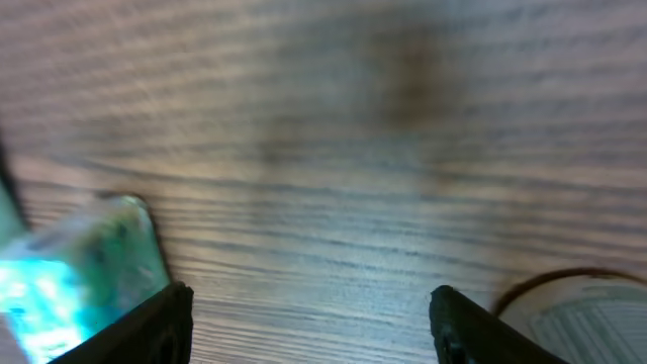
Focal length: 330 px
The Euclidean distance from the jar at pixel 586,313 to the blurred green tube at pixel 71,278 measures 17.1cm.
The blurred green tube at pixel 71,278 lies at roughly 10.6cm from the camera.
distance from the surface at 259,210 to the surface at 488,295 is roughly 9.8cm
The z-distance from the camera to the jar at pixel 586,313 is 10.8cm.
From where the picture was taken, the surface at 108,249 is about 12.1cm away.
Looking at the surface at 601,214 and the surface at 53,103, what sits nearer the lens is the surface at 601,214.
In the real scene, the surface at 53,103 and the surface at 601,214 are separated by 21.2cm, point to point.
